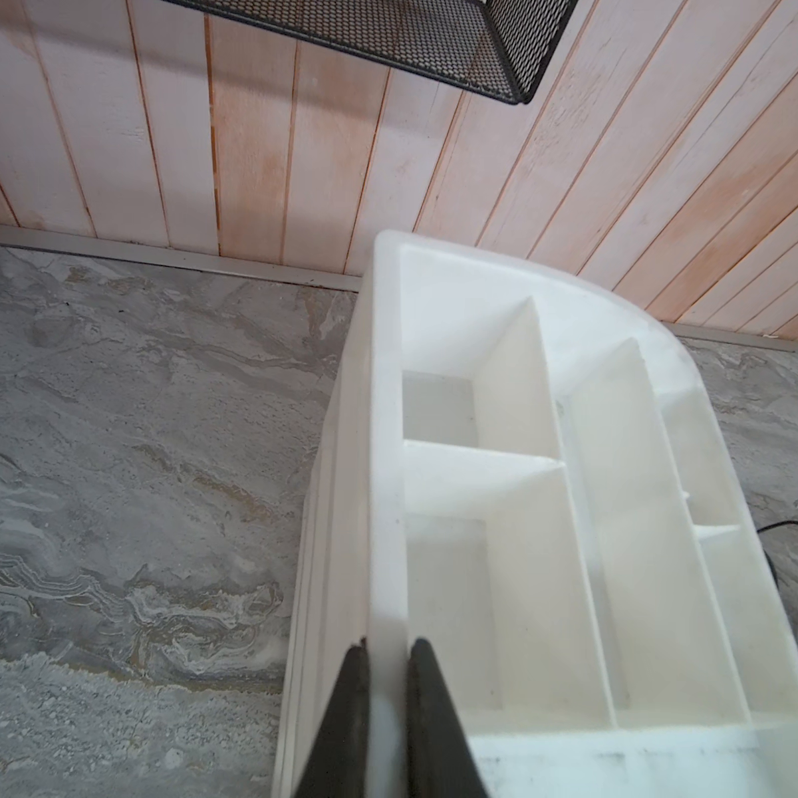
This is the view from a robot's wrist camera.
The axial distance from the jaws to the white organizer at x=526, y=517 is 2.8 in.
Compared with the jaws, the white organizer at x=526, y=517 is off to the right.
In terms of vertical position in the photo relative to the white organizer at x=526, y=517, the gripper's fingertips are further down.
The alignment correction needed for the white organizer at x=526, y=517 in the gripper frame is 2.0 in right and 0.9 in down.
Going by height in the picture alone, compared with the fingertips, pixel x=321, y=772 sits lower.
